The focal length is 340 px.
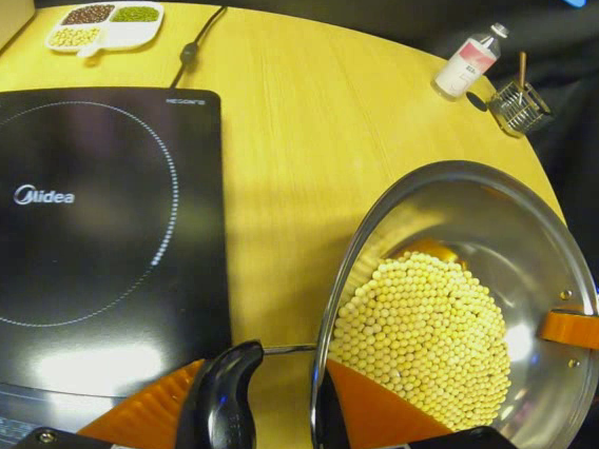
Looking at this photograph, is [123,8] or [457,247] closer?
[457,247]

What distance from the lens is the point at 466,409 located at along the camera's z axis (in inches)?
7.41

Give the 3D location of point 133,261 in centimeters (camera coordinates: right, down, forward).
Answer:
(-10.9, 2.9, 20.2)

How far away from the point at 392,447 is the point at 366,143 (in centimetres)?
36.5

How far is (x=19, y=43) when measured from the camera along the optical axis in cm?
27.2

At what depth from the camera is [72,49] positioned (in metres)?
0.286

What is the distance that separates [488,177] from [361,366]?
15.7 cm

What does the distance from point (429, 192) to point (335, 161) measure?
0.184m

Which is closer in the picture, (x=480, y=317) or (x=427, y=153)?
(x=480, y=317)

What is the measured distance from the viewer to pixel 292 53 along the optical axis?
421 millimetres

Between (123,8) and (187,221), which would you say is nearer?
(187,221)

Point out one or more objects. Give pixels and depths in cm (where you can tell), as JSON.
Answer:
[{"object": "small bottle", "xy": [468, 62], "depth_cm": 41.9}, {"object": "black induction cooktop", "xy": [61, 216], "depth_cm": 19.3}, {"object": "steel pot", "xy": [494, 227], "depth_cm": 22.4}, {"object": "wire basket", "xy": [520, 106]}]

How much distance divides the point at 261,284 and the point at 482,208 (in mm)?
185

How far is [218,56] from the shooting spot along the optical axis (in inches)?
14.95

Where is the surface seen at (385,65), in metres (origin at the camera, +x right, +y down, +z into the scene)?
(0.148, -0.295, 0.487)

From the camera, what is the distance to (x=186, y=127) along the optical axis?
263 mm

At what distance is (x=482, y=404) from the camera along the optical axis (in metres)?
0.194

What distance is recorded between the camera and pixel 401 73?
49.2 cm
